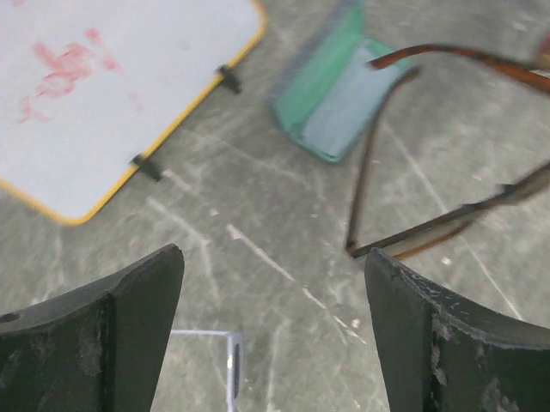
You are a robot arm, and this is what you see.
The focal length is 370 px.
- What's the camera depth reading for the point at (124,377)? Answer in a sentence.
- That's 9.7 centimetres.
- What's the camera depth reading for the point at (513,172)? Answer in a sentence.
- That's 38.4 centimetres.
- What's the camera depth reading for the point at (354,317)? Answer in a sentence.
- That's 37.5 centimetres.
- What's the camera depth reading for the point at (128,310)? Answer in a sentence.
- That's 9.9 centimetres.
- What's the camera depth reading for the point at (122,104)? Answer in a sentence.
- That's 42.0 centimetres.
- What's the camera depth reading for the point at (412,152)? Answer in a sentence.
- That's 41.2 centimetres.
